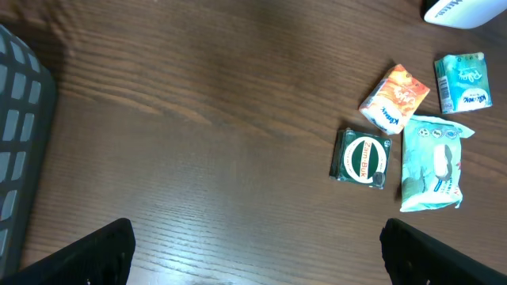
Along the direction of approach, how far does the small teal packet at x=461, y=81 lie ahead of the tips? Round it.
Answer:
0.26 m forward.
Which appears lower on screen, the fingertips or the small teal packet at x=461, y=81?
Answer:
In the image, the fingertips appear lower than the small teal packet at x=461, y=81.
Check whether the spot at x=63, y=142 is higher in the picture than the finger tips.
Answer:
Yes.
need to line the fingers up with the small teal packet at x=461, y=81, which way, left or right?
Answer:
Right for the small teal packet at x=461, y=81.
